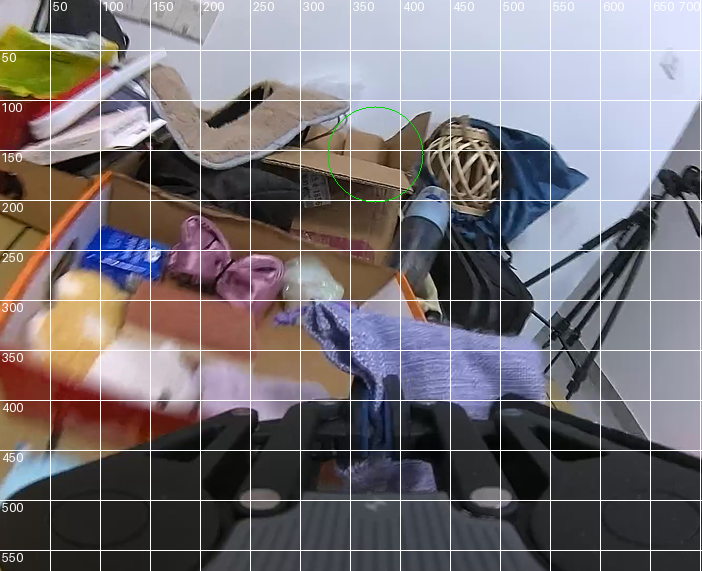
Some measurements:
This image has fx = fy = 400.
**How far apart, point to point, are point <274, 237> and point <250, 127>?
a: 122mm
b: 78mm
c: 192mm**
c

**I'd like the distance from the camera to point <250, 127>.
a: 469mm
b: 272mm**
a

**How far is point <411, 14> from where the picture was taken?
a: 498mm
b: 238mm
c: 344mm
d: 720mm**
d

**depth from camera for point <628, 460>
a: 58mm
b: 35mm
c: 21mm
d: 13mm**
a

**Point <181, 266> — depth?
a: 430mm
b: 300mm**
b

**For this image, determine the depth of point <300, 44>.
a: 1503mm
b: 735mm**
b

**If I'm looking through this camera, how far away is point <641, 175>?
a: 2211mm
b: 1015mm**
b

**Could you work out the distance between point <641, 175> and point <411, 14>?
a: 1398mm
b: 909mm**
b

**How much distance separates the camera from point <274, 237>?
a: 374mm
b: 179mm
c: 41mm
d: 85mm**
a

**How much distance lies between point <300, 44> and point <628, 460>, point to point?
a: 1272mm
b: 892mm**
b

